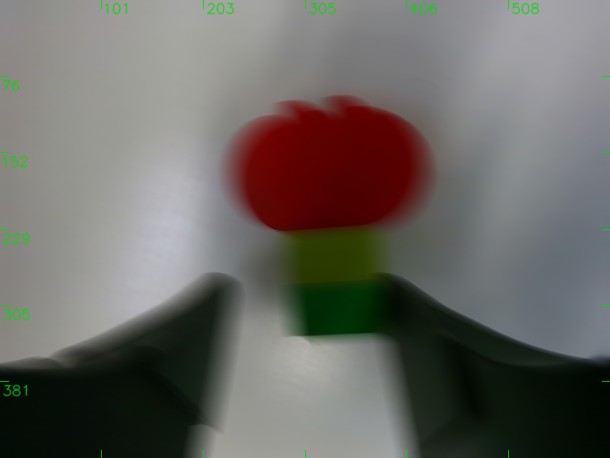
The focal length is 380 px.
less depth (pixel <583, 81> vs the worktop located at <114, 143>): pixel <583, 81>
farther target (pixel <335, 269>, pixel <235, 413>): pixel <235, 413>
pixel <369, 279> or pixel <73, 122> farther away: pixel <73, 122>
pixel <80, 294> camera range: 17.1cm
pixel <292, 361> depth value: 16.6cm
